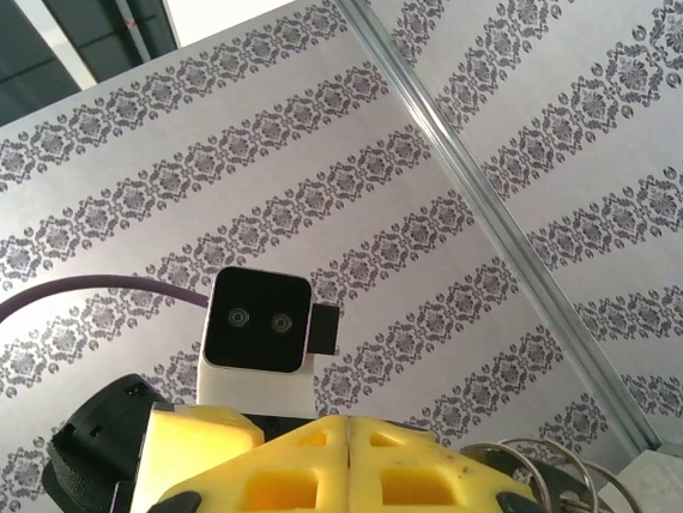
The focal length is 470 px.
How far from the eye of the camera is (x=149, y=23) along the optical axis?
305.3 cm

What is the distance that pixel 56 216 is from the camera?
2.272 ft

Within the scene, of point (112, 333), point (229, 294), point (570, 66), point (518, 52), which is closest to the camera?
point (229, 294)

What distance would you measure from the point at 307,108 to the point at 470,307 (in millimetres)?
425

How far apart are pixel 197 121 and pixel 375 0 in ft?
1.176

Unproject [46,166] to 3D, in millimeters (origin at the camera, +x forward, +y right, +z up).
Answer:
(702, -438, 134)

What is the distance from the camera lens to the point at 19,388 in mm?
643

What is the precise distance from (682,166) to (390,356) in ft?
1.480

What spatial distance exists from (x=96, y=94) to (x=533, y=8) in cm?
63.2

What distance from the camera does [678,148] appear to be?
1.551ft

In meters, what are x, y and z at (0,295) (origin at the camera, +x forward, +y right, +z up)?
(0.662, -0.478, -0.055)

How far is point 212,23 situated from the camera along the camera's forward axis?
238.4cm

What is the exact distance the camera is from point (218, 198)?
2.417ft

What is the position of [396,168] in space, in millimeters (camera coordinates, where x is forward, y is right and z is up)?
(793, 92, 148)

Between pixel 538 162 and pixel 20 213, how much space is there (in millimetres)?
745

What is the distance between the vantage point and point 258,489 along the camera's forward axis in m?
0.070

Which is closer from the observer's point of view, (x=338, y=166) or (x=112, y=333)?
(x=112, y=333)

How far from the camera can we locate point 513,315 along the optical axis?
30.50 inches

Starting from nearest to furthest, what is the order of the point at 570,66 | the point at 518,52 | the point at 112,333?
the point at 570,66 < the point at 518,52 < the point at 112,333

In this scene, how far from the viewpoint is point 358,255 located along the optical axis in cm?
75.6

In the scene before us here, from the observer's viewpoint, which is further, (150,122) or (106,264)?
(150,122)

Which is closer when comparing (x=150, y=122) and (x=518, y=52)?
(x=518, y=52)

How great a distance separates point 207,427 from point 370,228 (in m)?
0.666
